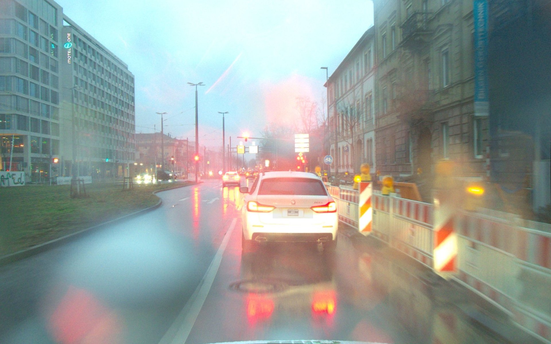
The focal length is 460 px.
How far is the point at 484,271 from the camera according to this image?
18.0 ft

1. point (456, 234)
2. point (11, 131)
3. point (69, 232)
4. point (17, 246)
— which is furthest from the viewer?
point (11, 131)

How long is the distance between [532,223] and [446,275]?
5.86 ft

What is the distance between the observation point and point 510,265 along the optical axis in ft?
15.4

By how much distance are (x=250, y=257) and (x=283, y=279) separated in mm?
645

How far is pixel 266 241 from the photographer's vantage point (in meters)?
7.69

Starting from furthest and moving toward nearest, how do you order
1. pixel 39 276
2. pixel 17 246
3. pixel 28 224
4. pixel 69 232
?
pixel 28 224
pixel 69 232
pixel 17 246
pixel 39 276

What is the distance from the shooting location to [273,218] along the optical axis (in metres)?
7.75

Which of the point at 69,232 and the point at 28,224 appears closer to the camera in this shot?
the point at 69,232

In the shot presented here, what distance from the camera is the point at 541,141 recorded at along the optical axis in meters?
11.1

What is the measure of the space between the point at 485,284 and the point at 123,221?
34.5 feet

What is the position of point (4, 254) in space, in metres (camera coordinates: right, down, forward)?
(-4.75, 1.40, 7.98)

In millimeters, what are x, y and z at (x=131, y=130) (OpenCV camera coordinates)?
(-11909, -2918, 37070)

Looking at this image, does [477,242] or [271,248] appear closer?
[477,242]

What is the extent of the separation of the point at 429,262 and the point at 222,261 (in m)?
3.39

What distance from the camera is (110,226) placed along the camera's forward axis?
472 inches

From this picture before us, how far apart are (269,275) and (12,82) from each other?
86.2m

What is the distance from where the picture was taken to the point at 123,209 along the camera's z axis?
658 inches

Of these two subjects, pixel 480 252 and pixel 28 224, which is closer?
pixel 480 252

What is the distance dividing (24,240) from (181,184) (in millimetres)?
37728

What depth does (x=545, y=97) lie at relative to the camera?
10.9 metres

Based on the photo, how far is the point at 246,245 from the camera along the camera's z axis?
25.0ft

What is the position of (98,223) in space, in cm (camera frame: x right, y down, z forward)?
(-487, 139, 1241)
